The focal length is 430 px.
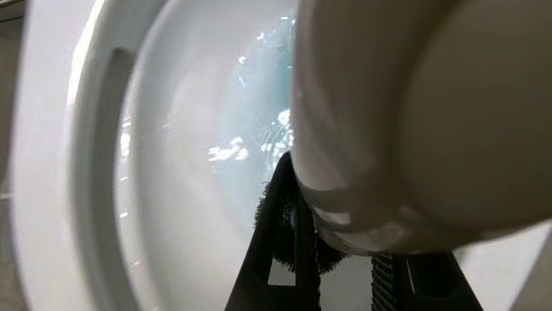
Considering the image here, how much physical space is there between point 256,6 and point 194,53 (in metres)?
0.070

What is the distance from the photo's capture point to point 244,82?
0.430 metres

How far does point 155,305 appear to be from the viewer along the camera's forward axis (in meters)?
0.349

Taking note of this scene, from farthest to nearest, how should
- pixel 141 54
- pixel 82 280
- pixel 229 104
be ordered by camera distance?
pixel 229 104 → pixel 141 54 → pixel 82 280

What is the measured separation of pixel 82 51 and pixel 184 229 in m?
0.175

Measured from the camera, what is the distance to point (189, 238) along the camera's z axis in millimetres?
394

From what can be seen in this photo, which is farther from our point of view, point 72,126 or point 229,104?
point 229,104

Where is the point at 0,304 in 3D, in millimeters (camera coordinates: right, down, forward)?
(-483, 261, 756)

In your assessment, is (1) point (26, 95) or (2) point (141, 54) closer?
(1) point (26, 95)

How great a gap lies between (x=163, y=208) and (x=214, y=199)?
0.053 metres

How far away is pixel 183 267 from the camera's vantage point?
0.380m

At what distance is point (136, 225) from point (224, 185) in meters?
0.098

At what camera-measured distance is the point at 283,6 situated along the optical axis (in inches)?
15.92

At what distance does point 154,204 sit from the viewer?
0.378 metres

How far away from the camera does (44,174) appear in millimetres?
295

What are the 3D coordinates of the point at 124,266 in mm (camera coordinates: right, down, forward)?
(-119, 87, 337)

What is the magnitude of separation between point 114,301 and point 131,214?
74mm

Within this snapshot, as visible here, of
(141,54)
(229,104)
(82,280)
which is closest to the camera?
(82,280)

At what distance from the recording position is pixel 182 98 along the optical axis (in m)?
0.401

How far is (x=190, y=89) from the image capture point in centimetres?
40.3

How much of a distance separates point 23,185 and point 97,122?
0.213 ft

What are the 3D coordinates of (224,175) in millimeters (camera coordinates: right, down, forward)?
(-51, 20, 427)

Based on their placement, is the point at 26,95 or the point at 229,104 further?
the point at 229,104
